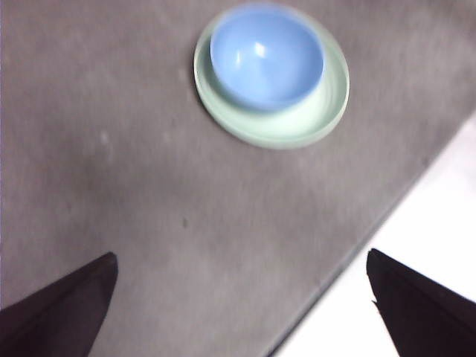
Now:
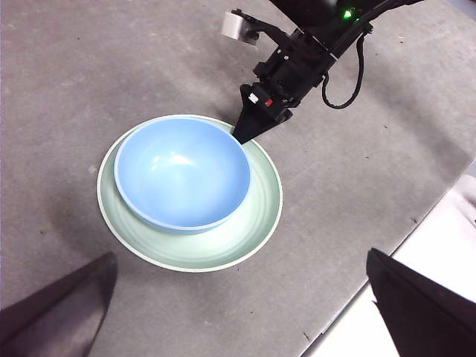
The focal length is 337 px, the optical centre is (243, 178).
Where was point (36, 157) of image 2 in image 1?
[49, 130]
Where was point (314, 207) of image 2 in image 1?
[323, 156]
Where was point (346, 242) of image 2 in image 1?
[354, 189]
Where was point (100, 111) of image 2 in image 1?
[101, 74]
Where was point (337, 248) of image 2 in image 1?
[345, 195]
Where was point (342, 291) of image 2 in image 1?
[349, 236]
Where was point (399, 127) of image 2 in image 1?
[415, 59]
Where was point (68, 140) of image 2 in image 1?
[76, 109]
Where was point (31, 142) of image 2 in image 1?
[41, 115]
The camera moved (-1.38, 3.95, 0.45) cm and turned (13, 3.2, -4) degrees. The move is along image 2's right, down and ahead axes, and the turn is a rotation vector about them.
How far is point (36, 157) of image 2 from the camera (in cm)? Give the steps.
In image 1: (49, 130)
Lens distortion: small
With the camera's turn undone = (49, 130) rotated by (-13, -3.2, 4) degrees = (27, 192)
Disparity in y = 192 - 157 = 35 px
Pixels from centre = 192 - 178 = 14 px
Depth = (focal length · move down - pixels from centre · move ahead) / disparity = (337 · 3.95 - 14 · 0.45) / 35 = (1331.15 - 6.3) / 35 = 1324.85 / 35 = 37.9 cm
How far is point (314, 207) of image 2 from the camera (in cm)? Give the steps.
In image 1: (323, 156)
Lens distortion: small
With the camera's turn undone = (323, 156) rotated by (-13, -3.2, 4) degrees = (303, 238)
Disparity in y = 238 - 207 = 31 px
Pixels from centre = 238 - 178 = 60 px
Depth = (focal length · move down - pixels from centre · move ahead) / disparity = (337 · 3.95 - 60 · 0.45) / 31 = (1331.15 - 27) / 31 = 1304.15 / 31 = 42.1 cm
